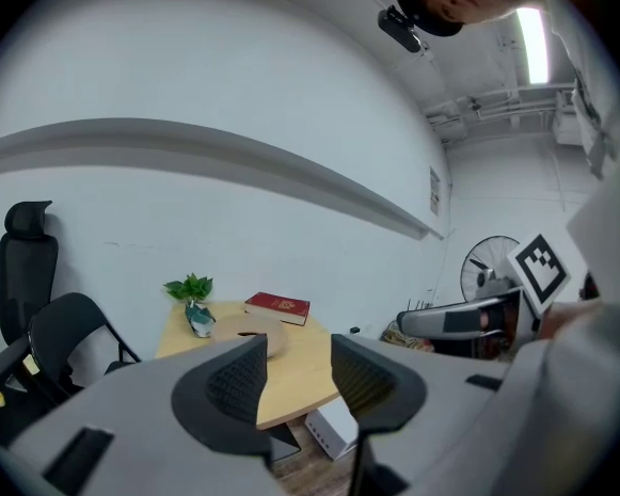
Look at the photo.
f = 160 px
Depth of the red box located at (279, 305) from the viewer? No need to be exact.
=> 69 centimetres
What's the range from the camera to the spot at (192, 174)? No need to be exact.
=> 59 centimetres
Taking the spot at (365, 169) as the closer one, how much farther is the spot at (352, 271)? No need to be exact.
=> 24 centimetres
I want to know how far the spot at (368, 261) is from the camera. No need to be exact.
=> 129 centimetres
